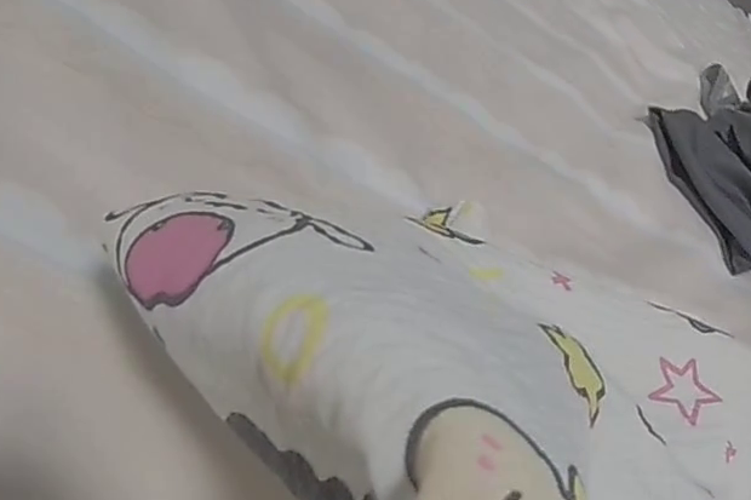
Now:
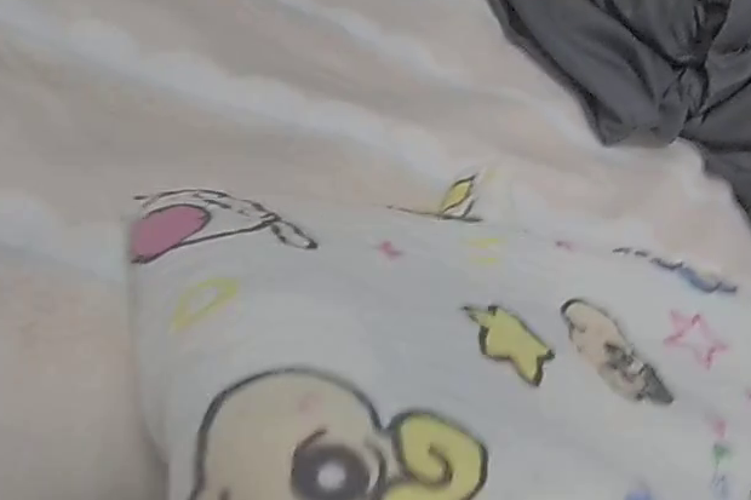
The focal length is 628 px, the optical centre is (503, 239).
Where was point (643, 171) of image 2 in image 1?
out of view
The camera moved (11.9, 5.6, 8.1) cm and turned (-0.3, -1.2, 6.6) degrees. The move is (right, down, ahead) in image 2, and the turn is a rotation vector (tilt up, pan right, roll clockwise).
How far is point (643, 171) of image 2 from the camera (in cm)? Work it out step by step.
Same point in image 1: out of view, so can't triangulate
Estimated depth ≈ 35.5 cm
